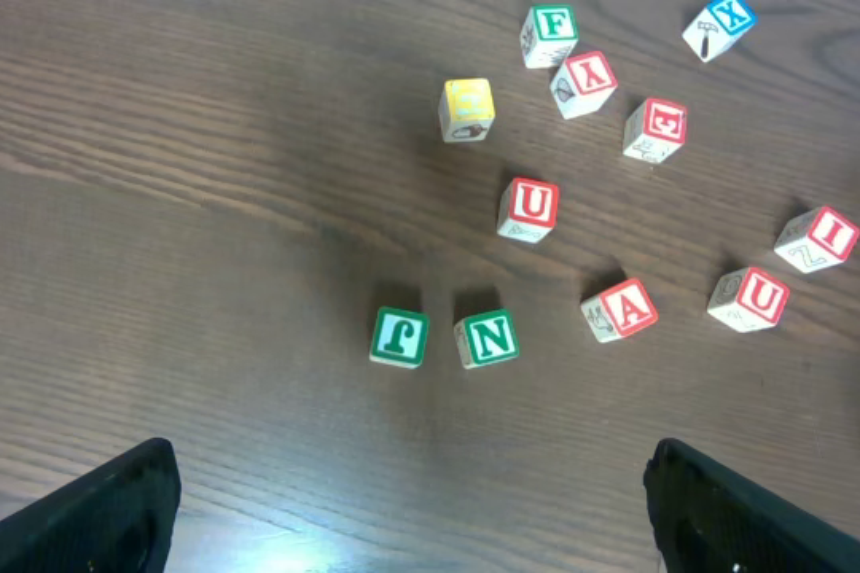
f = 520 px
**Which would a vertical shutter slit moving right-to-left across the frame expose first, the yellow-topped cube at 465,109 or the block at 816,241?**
the block

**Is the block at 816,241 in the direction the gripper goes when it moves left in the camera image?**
no

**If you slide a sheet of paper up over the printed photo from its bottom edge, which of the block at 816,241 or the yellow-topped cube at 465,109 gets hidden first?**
the block

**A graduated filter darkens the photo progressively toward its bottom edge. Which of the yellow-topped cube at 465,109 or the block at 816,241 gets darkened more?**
the block

